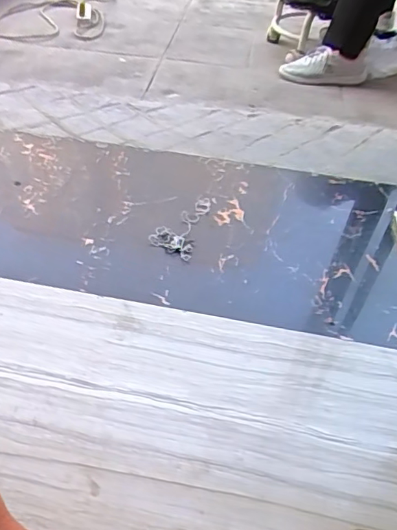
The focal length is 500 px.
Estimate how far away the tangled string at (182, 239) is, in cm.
80.4
